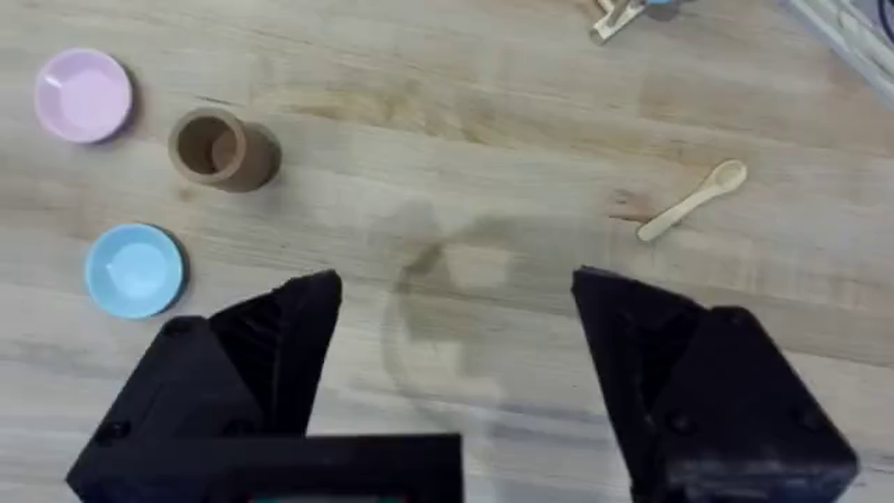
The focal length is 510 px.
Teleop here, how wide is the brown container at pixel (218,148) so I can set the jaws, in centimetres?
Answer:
5.4 cm
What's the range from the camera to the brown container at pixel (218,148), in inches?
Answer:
16.6 in
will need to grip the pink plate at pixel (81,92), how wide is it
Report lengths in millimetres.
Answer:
80 mm
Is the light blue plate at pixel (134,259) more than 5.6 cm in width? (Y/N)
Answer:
Y
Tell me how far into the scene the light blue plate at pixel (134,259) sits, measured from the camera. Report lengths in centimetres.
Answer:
42.9 cm
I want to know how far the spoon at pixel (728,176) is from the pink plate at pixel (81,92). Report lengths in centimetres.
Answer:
55.7 cm
